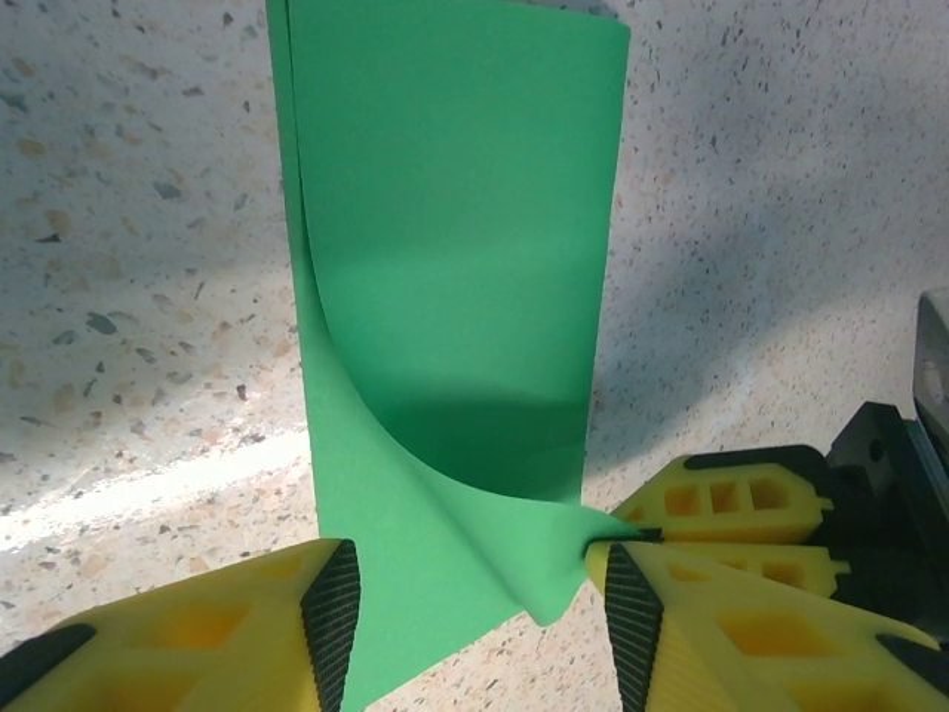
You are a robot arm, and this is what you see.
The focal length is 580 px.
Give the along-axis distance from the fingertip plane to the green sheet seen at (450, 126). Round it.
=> The forward distance from the fingertips along the approach axis to the green sheet seen at (450, 126) is 3 in.
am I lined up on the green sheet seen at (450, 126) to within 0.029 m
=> nope
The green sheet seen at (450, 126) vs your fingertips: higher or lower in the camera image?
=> The green sheet seen at (450, 126) is higher in the camera image.
